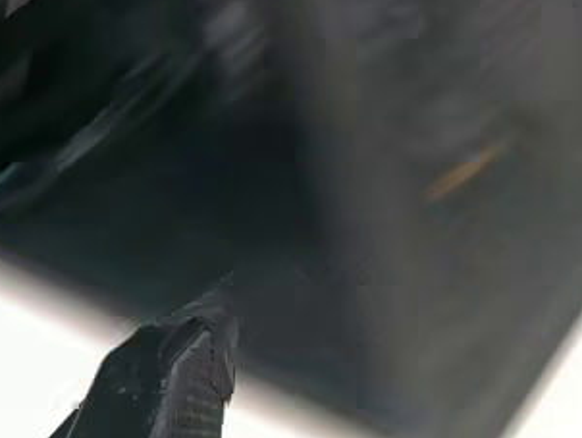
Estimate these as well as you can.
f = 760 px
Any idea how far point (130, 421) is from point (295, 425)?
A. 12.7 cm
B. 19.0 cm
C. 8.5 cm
B. 19.0 cm
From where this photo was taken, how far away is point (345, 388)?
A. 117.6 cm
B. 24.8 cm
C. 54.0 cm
B. 24.8 cm
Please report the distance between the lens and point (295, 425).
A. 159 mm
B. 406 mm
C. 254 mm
C. 254 mm
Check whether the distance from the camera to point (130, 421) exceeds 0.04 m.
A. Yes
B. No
A. Yes
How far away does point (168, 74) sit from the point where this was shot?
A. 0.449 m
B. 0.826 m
A. 0.449 m
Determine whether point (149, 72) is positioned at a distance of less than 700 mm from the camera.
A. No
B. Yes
B. Yes
